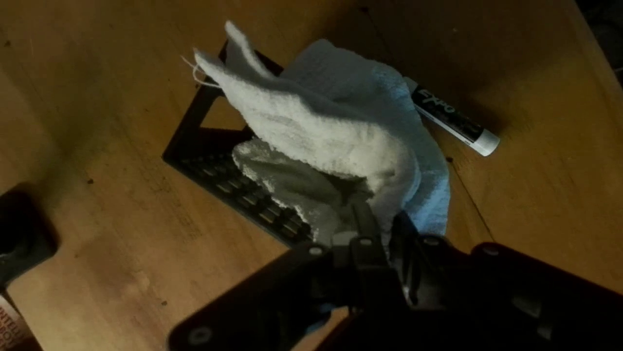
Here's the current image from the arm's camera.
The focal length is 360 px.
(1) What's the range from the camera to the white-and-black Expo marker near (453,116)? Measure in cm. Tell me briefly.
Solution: Estimated at 28.9 centimetres.
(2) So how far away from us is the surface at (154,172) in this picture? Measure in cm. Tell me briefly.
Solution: Approximately 34.3 centimetres.
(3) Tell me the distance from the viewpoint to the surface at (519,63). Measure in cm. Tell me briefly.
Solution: The camera is 29.5 centimetres from the surface at (519,63).
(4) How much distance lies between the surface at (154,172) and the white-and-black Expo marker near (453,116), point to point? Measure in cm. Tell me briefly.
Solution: About 27.5 centimetres.
